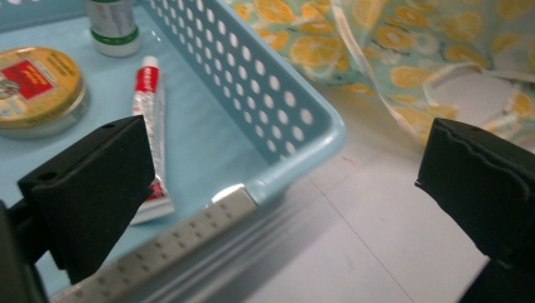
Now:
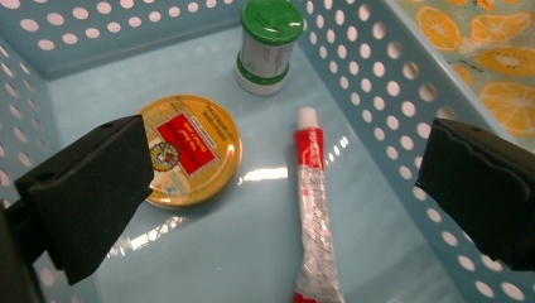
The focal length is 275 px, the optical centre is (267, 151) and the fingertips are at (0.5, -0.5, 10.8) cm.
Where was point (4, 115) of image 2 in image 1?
out of view
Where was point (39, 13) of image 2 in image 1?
out of view
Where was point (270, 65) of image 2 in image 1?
[110, 23]
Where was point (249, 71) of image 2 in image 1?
[99, 34]
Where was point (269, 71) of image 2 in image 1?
[113, 30]
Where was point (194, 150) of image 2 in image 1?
[35, 84]
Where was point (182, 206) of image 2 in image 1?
[17, 123]
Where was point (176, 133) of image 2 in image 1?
[18, 73]
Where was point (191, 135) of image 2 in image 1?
[33, 74]
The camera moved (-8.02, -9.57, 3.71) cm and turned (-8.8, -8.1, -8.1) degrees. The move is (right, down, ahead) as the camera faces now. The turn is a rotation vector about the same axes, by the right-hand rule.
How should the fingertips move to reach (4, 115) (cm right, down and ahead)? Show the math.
In image 1: out of view, so can't triangulate
Depth by eye ~ 13.9 cm
Right of the camera = (x - centre x) * depth / focal length = (4 - 267) * 13.9 / 275 = -13.3 cm
Down from the camera = (y - centre y) * depth / focal length = (115 - 151) * 13.9 / 275 = -1.8 cm
Offset = (right, down, depth) - fingertips = (-13.3, -1.8, 13.9) - (0.5, -0.5, 10.8) = (-13.8, -1.3, 3.1) cm
Is that point where the fingertips would close? no
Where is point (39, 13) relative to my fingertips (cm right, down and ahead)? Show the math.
In image 1: out of view, so can't triangulate
Depth by eye ~ 16.6 cm
Right of the camera ~ -13.9 cm
Down from the camera ~ -8.4 cm
Offset = (right, down, depth) - fingertips = (-13.9, -8.4, 16.6) - (0.5, -0.5, 10.8) = (-14.4, -7.9, 5.8) cm
Is that point where the fingertips would close? no
